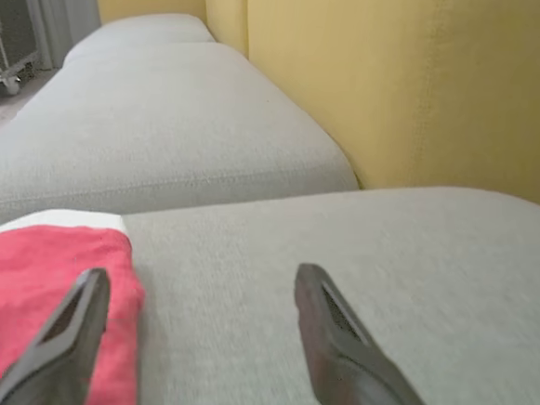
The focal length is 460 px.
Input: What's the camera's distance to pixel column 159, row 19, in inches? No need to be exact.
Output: It's 86 inches away.
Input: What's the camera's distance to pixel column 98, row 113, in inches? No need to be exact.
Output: It's 27 inches away.
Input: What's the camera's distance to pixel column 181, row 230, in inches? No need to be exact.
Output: It's 14 inches away.
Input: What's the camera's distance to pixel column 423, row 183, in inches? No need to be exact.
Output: It's 23 inches away.
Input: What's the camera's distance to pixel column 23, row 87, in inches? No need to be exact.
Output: It's 104 inches away.
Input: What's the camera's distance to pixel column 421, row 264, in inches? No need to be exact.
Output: It's 13 inches away.
